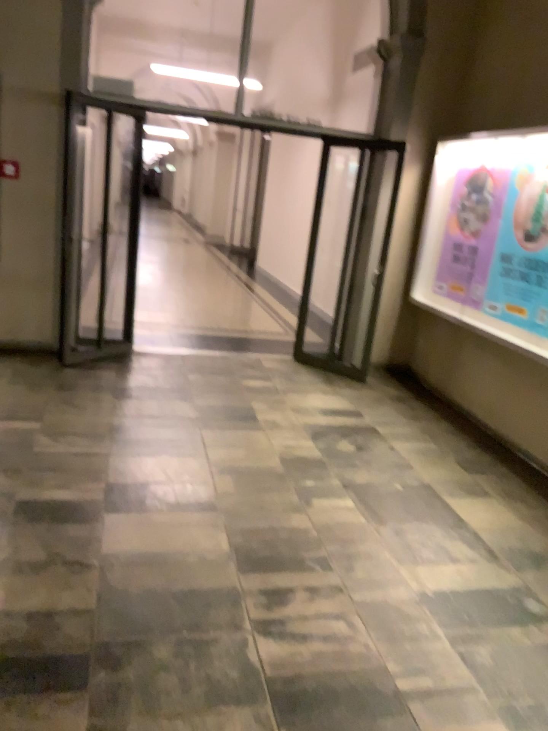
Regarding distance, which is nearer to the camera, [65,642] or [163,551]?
[65,642]

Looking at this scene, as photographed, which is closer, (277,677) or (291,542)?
(277,677)

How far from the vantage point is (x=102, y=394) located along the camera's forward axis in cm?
454

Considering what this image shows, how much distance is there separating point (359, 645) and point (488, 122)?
4.11 m

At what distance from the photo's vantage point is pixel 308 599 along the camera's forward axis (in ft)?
8.32

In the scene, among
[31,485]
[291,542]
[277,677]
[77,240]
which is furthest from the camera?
[77,240]

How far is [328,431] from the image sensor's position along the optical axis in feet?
14.5

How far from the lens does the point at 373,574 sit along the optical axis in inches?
109

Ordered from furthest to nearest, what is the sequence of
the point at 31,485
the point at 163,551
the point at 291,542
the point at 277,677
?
the point at 31,485, the point at 291,542, the point at 163,551, the point at 277,677

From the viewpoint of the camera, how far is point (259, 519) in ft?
10.2

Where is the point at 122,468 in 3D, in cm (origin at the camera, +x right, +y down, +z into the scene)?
(-85, 62, 346)

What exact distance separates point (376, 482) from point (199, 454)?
1091mm

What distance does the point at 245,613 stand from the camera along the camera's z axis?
7.88 feet

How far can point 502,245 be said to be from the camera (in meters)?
4.65

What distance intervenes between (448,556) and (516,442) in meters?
1.71

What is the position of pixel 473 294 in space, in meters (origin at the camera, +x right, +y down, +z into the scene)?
(1.60, -0.51, 4.90)

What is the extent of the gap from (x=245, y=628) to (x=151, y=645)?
36 centimetres

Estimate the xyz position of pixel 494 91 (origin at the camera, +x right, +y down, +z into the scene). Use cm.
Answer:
(174, -209, 482)

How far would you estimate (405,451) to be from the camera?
423 cm

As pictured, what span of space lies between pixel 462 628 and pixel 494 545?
2.54 feet

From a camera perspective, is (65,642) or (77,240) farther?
(77,240)

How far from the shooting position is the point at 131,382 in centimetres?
485

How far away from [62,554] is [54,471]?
2.58 ft
